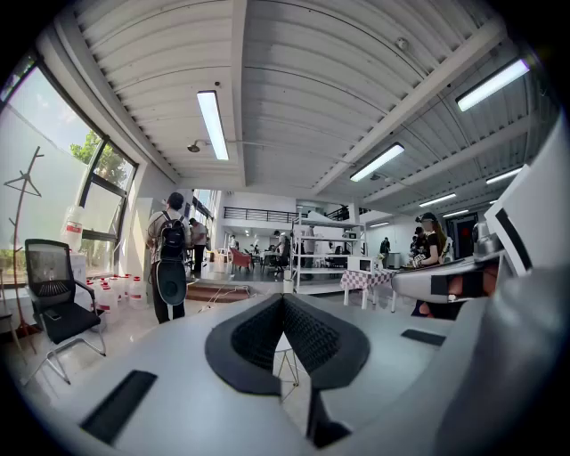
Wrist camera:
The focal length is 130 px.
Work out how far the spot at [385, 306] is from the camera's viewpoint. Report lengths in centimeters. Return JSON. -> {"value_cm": 203}
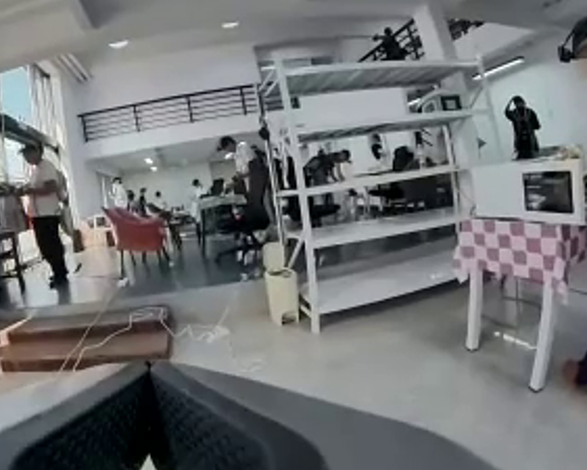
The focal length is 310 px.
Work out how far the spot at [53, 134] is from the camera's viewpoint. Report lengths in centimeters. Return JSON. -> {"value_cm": 364}
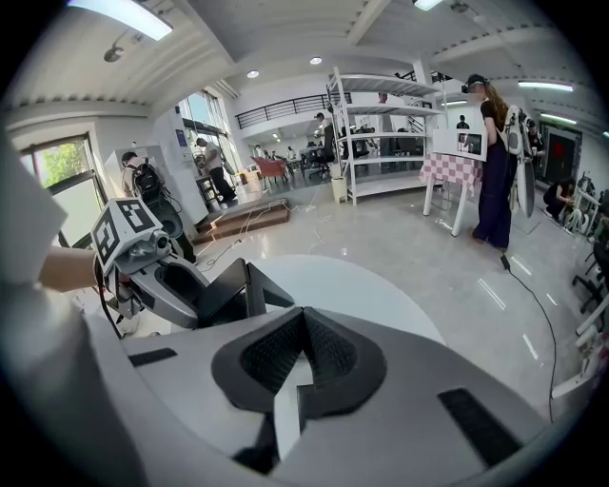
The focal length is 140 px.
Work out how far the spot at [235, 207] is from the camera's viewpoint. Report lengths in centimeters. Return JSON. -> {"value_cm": 261}
